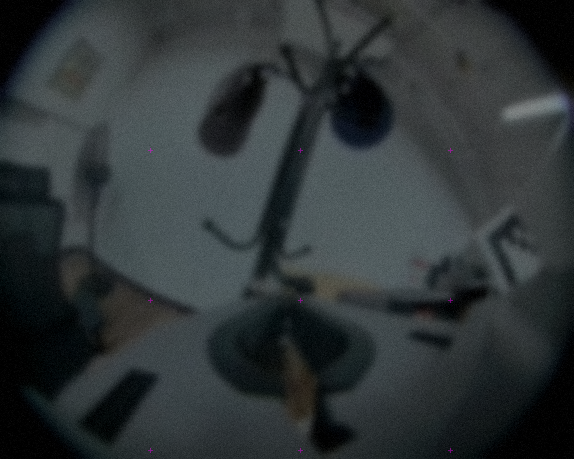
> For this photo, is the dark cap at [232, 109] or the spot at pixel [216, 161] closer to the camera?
The dark cap at [232, 109]
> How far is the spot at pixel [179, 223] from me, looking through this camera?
0.964 m
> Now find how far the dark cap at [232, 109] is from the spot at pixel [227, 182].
0.801 m
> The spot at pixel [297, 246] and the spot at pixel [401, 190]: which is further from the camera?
The spot at pixel [401, 190]
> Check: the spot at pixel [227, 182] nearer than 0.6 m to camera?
No
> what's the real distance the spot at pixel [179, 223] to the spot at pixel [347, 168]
1.608 m
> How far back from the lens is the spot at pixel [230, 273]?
1.098 m
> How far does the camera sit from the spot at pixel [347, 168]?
1.202 m
